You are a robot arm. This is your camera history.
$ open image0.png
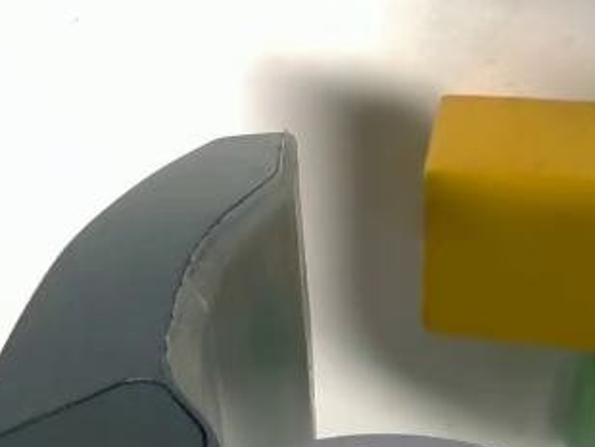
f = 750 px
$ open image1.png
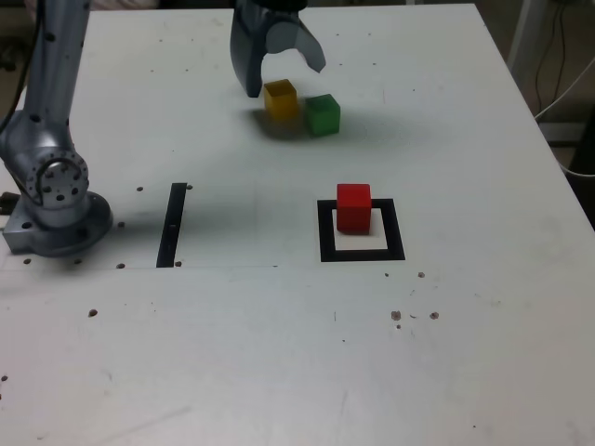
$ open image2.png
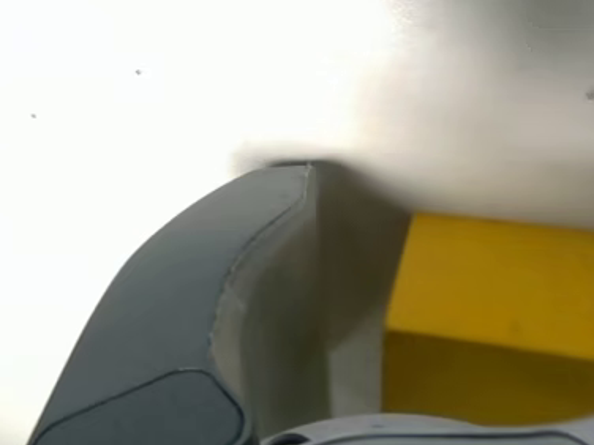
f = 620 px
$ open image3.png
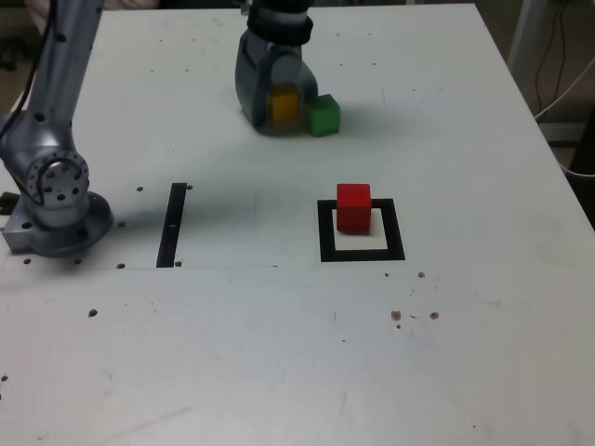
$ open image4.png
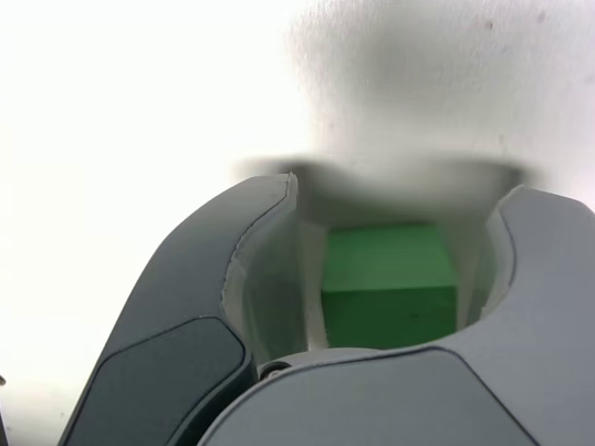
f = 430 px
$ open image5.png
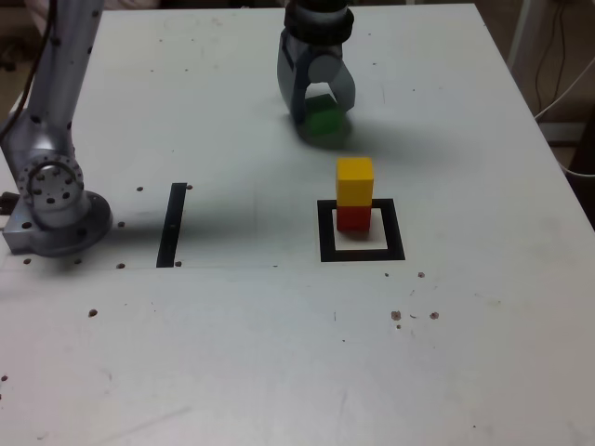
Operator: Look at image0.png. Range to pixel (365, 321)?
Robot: about 21.7 cm
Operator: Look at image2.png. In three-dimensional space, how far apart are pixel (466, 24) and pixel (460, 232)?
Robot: about 4.2 cm
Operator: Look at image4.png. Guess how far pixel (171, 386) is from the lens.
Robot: about 6.4 cm
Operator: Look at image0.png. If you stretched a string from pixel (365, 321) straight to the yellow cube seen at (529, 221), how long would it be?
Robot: about 8.1 cm
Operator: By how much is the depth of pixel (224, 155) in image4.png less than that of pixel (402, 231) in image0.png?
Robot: 4.3 cm
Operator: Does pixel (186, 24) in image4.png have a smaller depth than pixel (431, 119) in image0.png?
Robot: yes
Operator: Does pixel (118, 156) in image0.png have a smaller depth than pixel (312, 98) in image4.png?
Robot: no
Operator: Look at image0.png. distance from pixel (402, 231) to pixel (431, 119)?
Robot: about 3.3 cm
